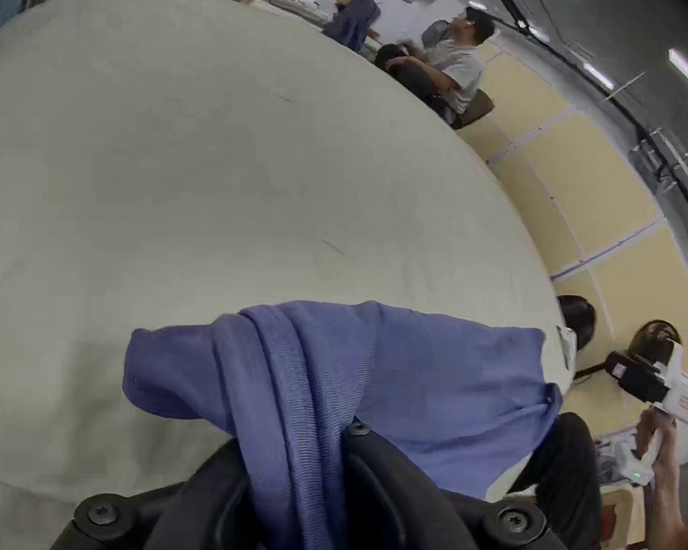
In this image, the depth of the point at 532,269 is roughly 76.6 cm.
The camera depth at the point at 515,309 is 43.9 cm.
Taking depth into account, the point at 173,96 and the point at 328,125 are 17.5 cm apart.
The point at 396,74 is at a depth of 112.2 cm.
The point at 334,163 and the point at 532,269 sit about 83.5 cm from each other.
Between the point at 334,163 and the point at 173,96, the lens is nearest to the point at 173,96.
From the viewpoint of this photo, the point at 328,125 is 28.3 cm away.
Along the camera's viewing axis, the point at 427,277 is 26.0 cm out.
